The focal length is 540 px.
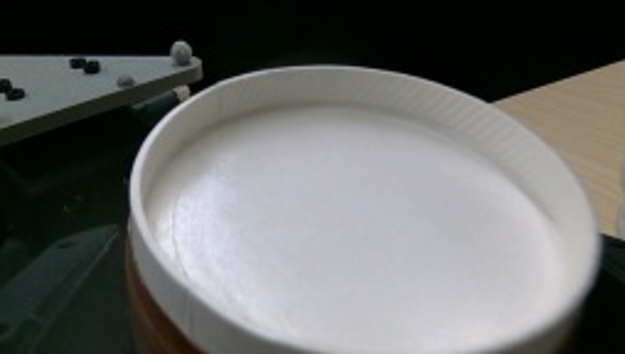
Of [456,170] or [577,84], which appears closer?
[456,170]

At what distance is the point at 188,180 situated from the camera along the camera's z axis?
85 mm

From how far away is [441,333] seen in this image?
0.07m

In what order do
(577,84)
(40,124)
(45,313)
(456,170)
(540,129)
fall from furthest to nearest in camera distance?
1. (577,84)
2. (540,129)
3. (40,124)
4. (456,170)
5. (45,313)

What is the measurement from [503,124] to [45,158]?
0.11 meters

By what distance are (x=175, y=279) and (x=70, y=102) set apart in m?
0.09

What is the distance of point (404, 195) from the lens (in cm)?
8.8

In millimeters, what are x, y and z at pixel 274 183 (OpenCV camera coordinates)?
(-6, 1, 87)

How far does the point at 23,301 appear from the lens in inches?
2.58

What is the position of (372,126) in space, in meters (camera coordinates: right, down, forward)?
(0.011, -0.009, 0.100)

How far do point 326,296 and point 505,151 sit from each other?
3.7cm

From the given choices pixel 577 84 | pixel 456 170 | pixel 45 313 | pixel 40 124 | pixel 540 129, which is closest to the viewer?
pixel 45 313

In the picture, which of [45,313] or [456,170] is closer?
[45,313]

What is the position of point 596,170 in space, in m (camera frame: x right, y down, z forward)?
(0.205, -0.004, 0.398)

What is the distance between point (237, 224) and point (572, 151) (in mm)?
416

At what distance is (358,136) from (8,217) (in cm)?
10.2

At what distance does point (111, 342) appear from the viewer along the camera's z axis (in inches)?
3.10

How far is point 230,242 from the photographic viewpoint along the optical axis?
0.253 feet

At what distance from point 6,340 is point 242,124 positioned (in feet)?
0.17

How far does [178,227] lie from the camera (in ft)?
0.26

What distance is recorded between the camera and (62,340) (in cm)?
6.6

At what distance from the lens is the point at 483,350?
0.07m
